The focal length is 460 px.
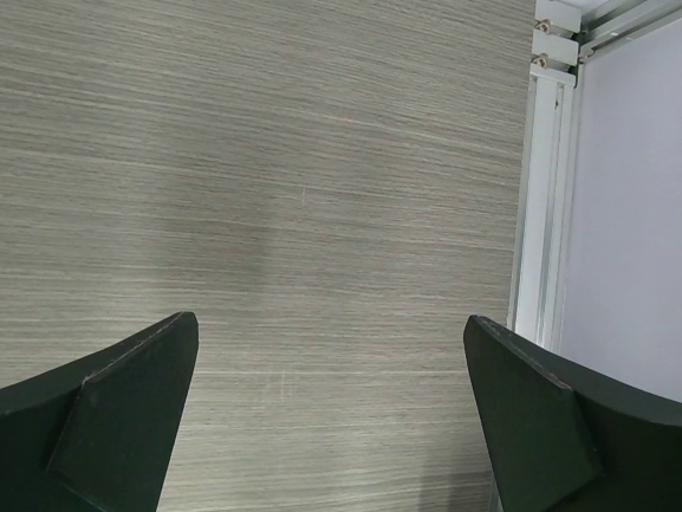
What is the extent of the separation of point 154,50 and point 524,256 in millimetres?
314

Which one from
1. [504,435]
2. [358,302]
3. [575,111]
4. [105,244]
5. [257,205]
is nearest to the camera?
[504,435]

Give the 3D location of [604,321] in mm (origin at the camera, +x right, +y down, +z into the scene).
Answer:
(231, 57, 404)

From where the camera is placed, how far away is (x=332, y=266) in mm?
322

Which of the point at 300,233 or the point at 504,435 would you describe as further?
the point at 300,233

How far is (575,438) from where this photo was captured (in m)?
0.080

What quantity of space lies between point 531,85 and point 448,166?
4.90 inches

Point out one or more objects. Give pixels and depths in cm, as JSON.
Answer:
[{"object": "white frame rail", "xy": [539, 195], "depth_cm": 40.3}]

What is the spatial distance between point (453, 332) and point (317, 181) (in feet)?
0.507

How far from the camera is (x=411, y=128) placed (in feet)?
1.118

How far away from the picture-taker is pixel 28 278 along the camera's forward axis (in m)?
0.263

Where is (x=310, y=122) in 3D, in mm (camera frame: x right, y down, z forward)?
(-21, -91, 316)

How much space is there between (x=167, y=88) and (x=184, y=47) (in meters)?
0.028

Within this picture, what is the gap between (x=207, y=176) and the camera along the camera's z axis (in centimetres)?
29.4

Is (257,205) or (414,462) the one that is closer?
(257,205)

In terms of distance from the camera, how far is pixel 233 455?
0.988 feet

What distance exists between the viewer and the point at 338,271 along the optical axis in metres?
0.323

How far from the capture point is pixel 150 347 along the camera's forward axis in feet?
0.364
